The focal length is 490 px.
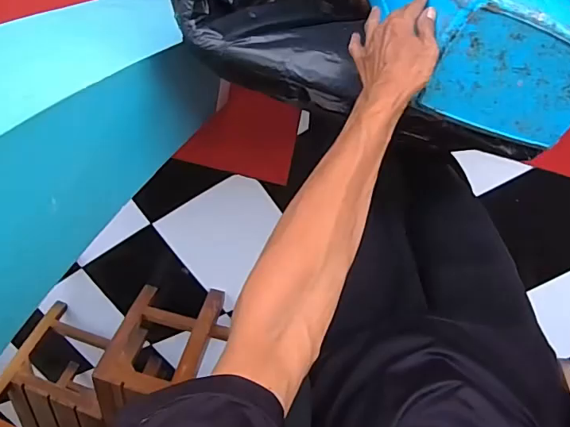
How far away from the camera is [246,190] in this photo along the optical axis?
1.406 m

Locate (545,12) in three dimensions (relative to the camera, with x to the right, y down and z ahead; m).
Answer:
(0.272, -0.214, 0.433)

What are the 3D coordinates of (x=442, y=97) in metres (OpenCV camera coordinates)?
(0.175, -0.130, 0.518)

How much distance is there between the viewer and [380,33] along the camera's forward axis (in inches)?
18.68

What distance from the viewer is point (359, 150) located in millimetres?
405

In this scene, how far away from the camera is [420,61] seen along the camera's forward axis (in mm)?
453

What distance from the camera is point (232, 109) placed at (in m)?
1.179

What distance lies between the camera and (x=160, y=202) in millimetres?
1444

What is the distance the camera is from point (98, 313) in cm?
179.5

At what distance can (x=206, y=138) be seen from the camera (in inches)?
43.99

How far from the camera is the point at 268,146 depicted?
1211 millimetres

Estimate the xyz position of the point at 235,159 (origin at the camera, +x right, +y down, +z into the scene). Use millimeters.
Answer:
(-119, -128, 1155)
